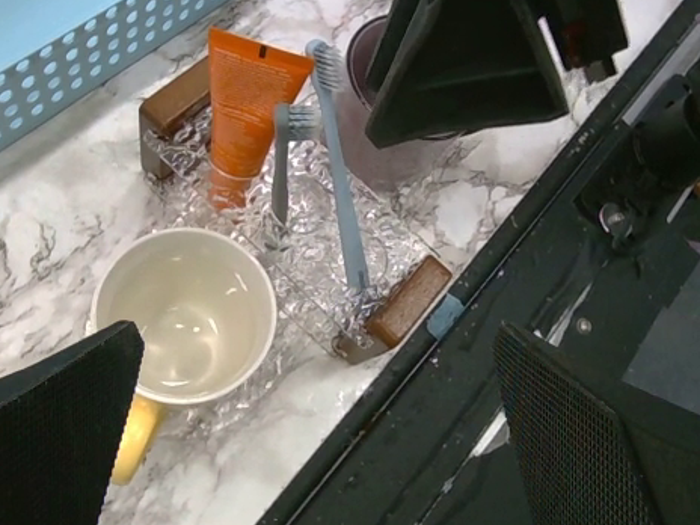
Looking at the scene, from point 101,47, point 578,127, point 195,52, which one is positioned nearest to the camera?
point 101,47

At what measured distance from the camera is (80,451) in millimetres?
116

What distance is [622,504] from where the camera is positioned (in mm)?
83

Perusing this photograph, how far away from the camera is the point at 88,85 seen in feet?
1.24

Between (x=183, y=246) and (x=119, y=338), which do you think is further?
(x=183, y=246)

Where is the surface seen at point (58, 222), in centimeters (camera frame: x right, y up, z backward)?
(-18.0, 2.5, -36.0)

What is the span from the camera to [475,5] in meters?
0.18

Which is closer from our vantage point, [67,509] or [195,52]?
[67,509]

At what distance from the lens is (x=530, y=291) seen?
44.6cm

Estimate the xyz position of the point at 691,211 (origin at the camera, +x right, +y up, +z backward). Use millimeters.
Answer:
(299, 44, -517)

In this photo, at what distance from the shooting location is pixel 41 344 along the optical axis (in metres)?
0.34

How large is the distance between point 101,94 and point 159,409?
0.785 feet

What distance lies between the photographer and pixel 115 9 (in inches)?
13.20

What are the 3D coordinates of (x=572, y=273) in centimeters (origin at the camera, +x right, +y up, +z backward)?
(17.3, -0.9, -46.1)

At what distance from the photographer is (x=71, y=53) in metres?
0.34

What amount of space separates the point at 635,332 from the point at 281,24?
1.191 ft

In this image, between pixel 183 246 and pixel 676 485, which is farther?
pixel 183 246

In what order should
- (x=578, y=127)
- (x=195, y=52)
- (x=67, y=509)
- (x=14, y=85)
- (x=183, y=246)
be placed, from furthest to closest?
(x=578, y=127) → (x=195, y=52) → (x=14, y=85) → (x=183, y=246) → (x=67, y=509)

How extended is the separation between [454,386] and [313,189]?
165 mm

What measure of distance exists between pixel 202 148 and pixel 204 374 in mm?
132

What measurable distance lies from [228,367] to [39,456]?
0.788 ft

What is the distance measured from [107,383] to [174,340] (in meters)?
0.23

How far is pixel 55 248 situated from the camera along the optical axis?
355 millimetres
